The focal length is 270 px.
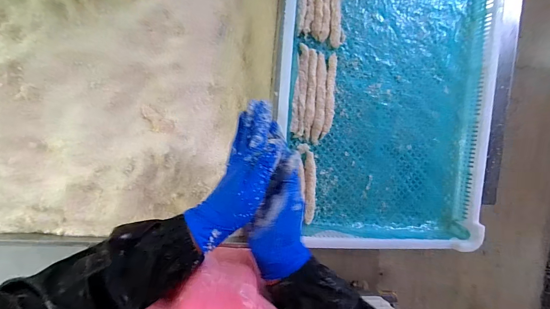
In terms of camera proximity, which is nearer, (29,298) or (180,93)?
(29,298)

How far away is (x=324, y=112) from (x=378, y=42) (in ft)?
0.56

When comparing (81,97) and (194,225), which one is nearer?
(194,225)

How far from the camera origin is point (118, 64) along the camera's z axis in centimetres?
45.7

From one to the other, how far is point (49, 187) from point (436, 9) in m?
0.75

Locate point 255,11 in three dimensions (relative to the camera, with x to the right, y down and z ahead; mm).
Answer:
(-37, -272, 512)

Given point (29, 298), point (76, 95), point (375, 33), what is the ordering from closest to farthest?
point (29, 298)
point (76, 95)
point (375, 33)

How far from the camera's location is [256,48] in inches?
20.34

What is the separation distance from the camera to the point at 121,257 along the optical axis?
26.7 centimetres

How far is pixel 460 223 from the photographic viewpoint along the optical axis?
515 millimetres

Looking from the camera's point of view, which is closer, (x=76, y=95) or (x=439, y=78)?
(x=76, y=95)

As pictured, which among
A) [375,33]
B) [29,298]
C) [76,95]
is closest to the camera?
[29,298]

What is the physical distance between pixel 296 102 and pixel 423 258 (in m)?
1.86

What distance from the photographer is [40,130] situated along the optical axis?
43.5cm

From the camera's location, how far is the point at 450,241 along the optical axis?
499mm

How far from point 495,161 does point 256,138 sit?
2.052 feet

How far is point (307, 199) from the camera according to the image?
48.1cm

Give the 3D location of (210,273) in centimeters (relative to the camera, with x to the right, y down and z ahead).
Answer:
(-7.0, 12.9, 29.4)

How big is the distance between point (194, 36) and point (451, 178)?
1.855ft

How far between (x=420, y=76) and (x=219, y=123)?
0.39 meters

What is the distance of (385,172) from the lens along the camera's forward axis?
512 mm

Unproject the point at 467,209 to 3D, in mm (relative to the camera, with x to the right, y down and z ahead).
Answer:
(363, 105, 510)

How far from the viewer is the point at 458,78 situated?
52.1 centimetres
